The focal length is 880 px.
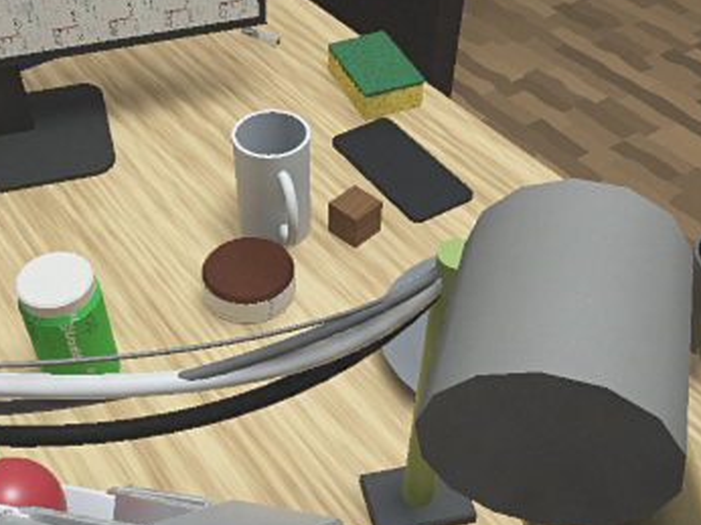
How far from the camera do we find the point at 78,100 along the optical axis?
39.62 inches

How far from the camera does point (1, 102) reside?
93.0 cm

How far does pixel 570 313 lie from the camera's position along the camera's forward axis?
20.9 centimetres

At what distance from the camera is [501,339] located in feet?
0.683

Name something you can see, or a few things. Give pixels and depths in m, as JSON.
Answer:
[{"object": "mug", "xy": [272, 177], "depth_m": 0.788}, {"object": "can", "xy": [248, 280], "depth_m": 0.774}]

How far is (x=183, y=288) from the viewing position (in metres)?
0.812

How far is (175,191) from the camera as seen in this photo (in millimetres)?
911

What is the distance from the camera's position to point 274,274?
780mm

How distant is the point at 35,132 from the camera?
3.154ft

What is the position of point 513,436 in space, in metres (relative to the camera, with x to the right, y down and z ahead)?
(0.039, 0.042, 0.215)
